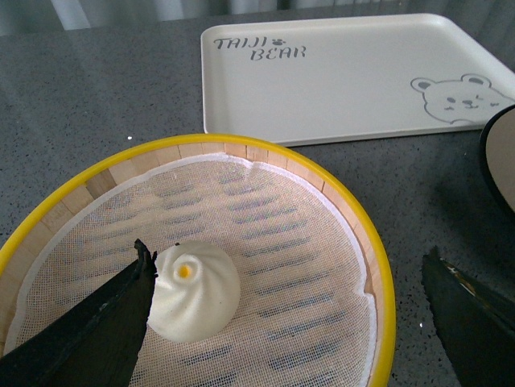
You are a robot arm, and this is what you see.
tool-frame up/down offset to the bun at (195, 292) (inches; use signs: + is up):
-2.1
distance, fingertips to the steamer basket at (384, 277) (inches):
3.5
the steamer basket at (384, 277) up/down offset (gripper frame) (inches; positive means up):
-1.9
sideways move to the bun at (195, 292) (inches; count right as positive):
-1.6
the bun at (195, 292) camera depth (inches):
6.5
